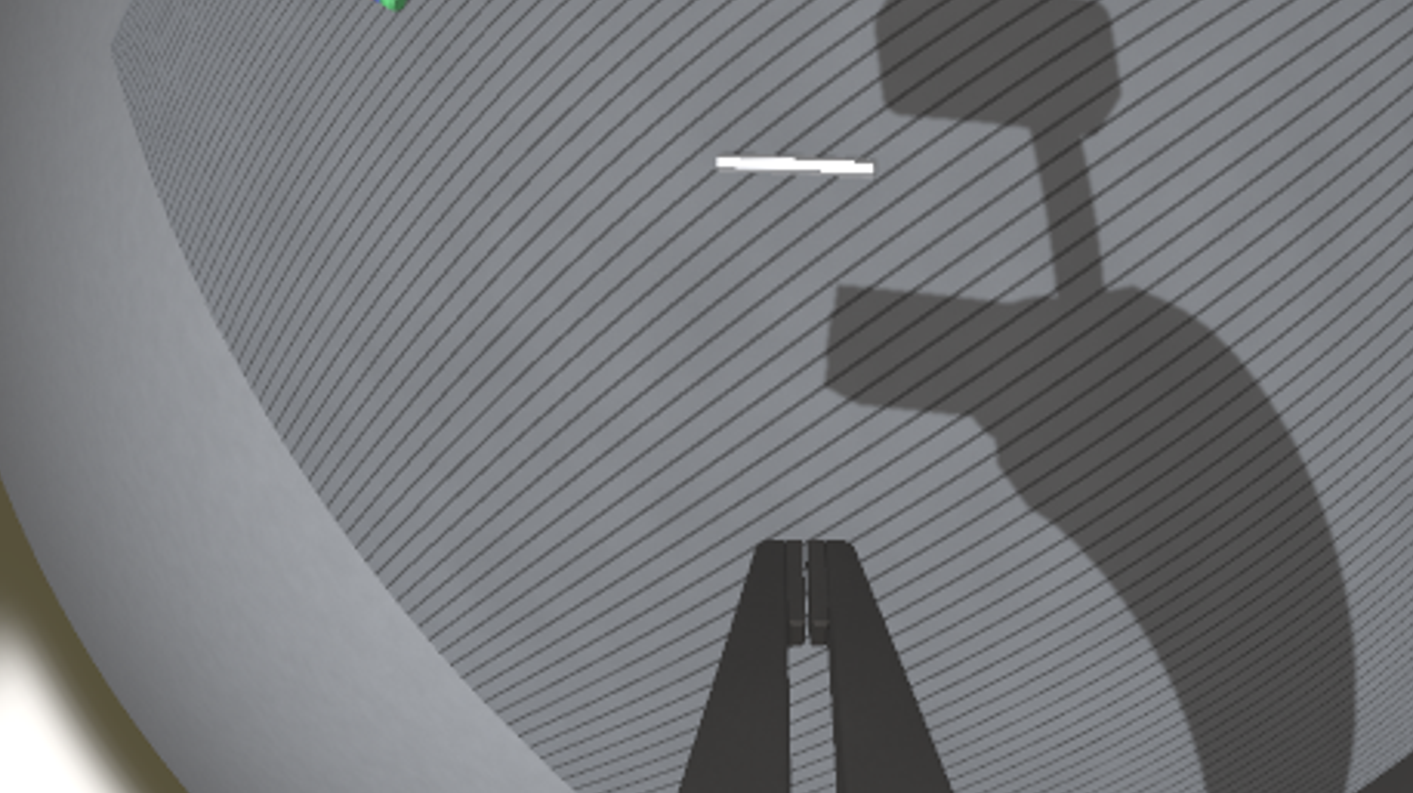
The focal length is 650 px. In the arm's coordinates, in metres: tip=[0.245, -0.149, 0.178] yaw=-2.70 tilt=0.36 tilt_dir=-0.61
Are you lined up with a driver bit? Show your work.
Driver bit: at (794, 165)
Going straight down, the gripper lands at: (851, 376)
Gap right in the image ≈ -0.020 m
Gap up in the image ≈ 0.066 m
Image right, in the arm's axes = (cos(yaw), sin(yaw)) = (cos(-2.70), sin(-2.70)) = (-0.904, -0.427)
Image up, in the arm's axes = (-sin(yaw), cos(yaw)) = (0.427, -0.904)
Move = gap right × image right + gap up × image up = -0.020 × (-0.904, -0.427) + 0.066 × (0.427, -0.904) = (0.046, -0.051) m
New position = tip + move = (0.245, -0.149) + (0.046, -0.051) = (0.291, -0.200) m
Length of the move = √(0.046² + (-0.051)²) = 0.069 m
Lined up (within 0.02 m)? 0.069 ≥ 0.02, so no
